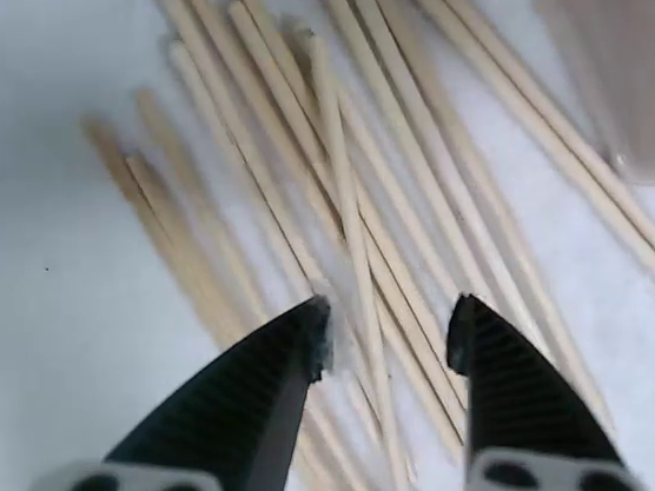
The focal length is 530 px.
- the spot at (381,370) camera depth: 20.1 centimetres
- real distance the spot at (493,141) to the spot at (381,370): 9.5 centimetres
- the spot at (322,103) depth value: 18.3 centimetres
- camera range to the spot at (265,277): 20.2 centimetres
- straight-line distance the spot at (207,240) to the spot at (75,20): 8.4 centimetres
- measured distance the spot at (322,103) to the spot at (30,47): 9.8 centimetres
